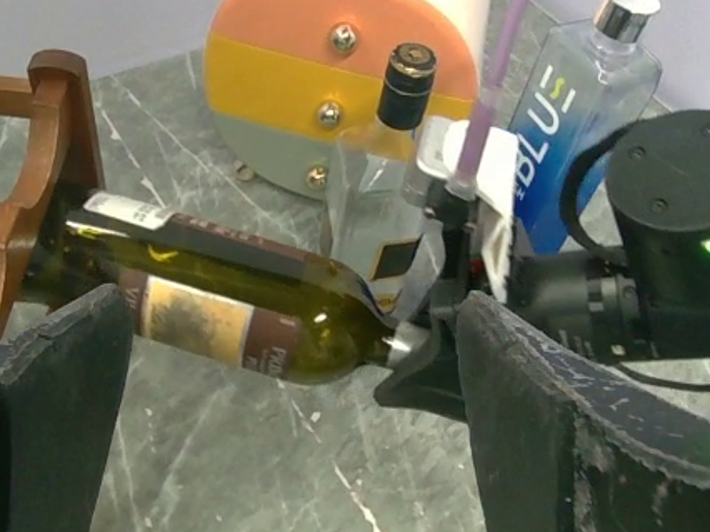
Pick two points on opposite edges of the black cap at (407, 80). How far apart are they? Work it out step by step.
Physical size ≈ 5.2 cm
Edge pixels: (395, 127), (418, 43)
Size in the image = √((418 − 395)² + (127 − 43)²) = 87 px
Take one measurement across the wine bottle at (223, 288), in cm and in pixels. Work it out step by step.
Physical size ≈ 6.9 cm
Edge pixels: (203, 354), (240, 233)
Size in the image = √((240 − 203)² + (354 − 233)²) = 127 px
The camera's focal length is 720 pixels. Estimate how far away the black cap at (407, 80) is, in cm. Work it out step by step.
Depth = focal length × physical size ÷ size in the image = 720 × 5.2 ÷ 87 = 43.0 cm
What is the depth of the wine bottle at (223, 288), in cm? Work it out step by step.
Depth = focal length × physical size ÷ size in the image = 720 × 6.9 ÷ 127 = 39.1 cm
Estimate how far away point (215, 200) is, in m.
0.697
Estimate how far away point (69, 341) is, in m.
0.113
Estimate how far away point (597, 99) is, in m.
0.447
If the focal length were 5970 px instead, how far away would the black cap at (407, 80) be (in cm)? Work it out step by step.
Depth = focal length × physical size ÷ size in the image = 5970 × 5.2 ÷ 87 = 356.8 cm
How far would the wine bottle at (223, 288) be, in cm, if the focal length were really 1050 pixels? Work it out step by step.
Depth = focal length × physical size ÷ size in the image = 1050 × 6.9 ÷ 127 = 57.0 cm
